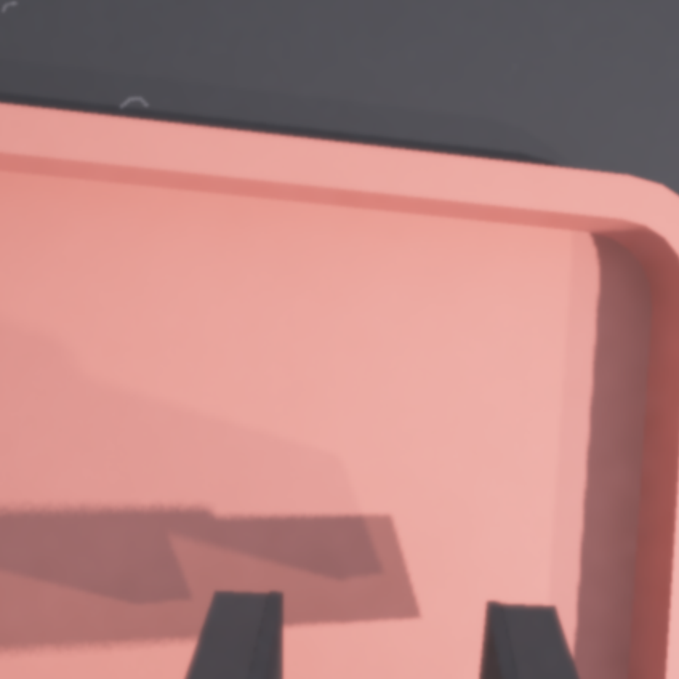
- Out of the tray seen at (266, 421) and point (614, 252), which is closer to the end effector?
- The tray
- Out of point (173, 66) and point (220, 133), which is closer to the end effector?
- Point (220, 133)
